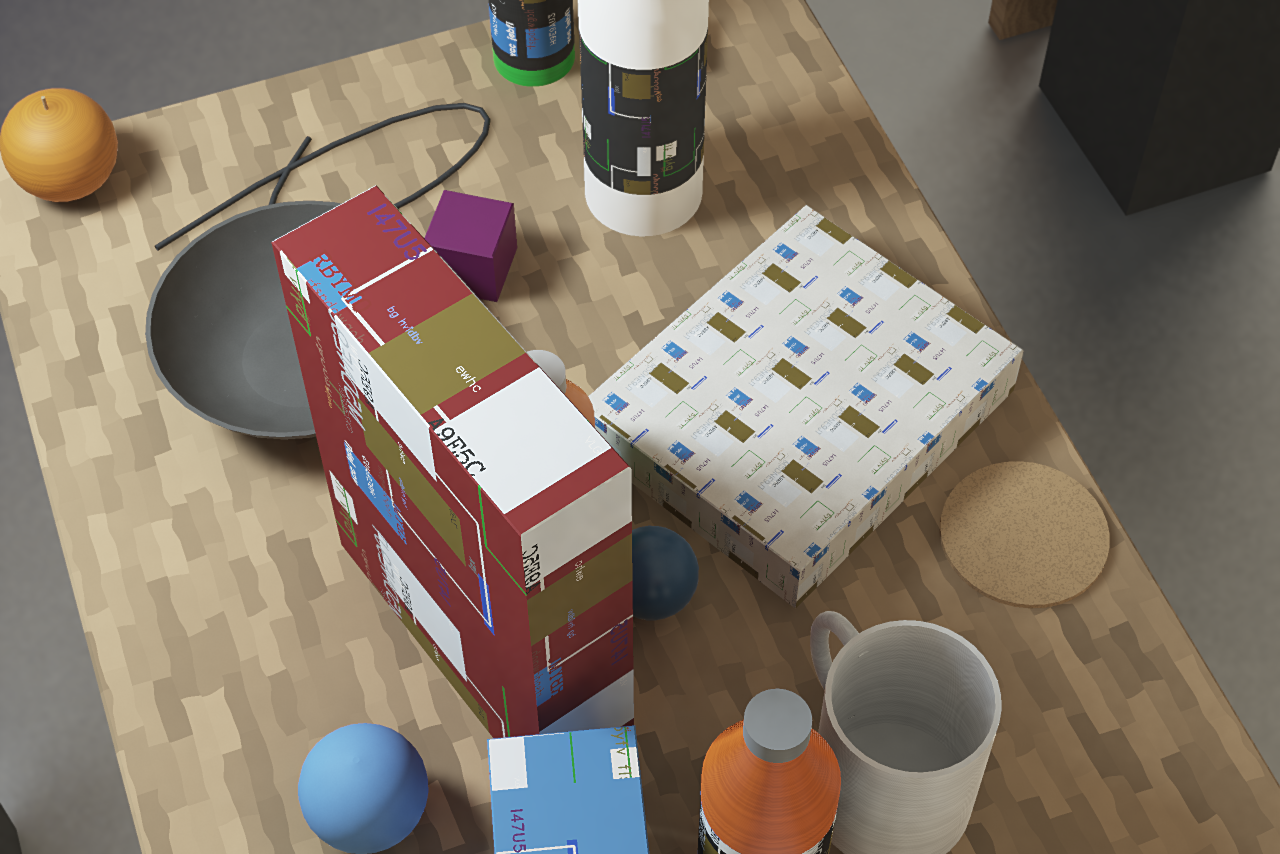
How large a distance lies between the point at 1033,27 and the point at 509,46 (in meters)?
1.505

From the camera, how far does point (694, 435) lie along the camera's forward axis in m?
1.192

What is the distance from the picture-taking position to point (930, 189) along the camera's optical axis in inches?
101.80

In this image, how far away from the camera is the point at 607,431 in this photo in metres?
1.201

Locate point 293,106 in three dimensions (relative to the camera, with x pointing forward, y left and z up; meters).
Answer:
(1.394, 0.232, 0.214)

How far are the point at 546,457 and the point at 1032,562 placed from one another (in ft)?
1.285

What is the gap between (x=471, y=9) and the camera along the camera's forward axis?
2.766 m

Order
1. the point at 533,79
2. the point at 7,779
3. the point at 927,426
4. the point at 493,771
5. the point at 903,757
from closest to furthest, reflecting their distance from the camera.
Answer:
the point at 493,771 → the point at 903,757 → the point at 927,426 → the point at 533,79 → the point at 7,779

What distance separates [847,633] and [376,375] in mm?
282

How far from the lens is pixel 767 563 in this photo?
116.3cm

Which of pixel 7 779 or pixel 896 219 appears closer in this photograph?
pixel 896 219

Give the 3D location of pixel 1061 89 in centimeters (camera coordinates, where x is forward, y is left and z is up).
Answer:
(261.9, -52.9, 42.4)

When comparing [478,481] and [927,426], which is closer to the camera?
[478,481]

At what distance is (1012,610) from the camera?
117.4cm

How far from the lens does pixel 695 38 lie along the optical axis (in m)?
1.206

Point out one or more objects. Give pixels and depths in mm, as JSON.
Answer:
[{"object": "box", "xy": [463, 476], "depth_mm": 908}, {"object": "block", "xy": [475, 240], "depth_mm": 1270}]

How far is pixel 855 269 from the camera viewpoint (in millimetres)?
1260

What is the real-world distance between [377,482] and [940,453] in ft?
1.153
